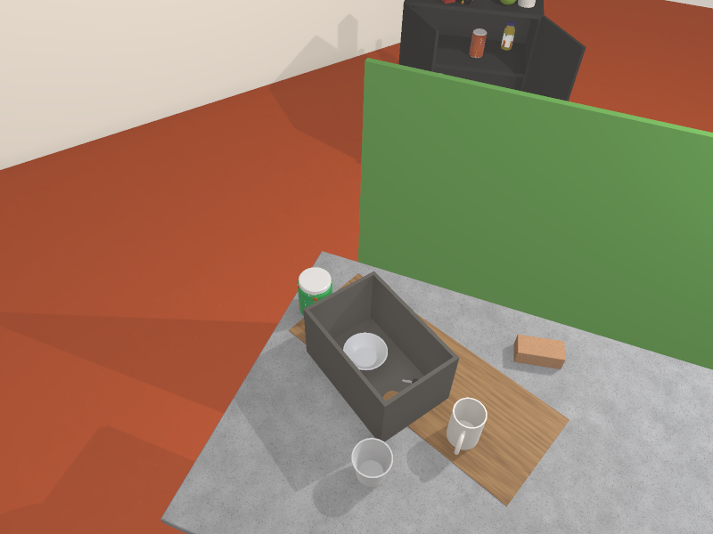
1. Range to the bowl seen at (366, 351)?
1.45 m
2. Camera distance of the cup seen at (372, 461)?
1.27 m
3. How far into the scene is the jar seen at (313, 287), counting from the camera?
1.44 m
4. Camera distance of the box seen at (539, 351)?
1.42 m
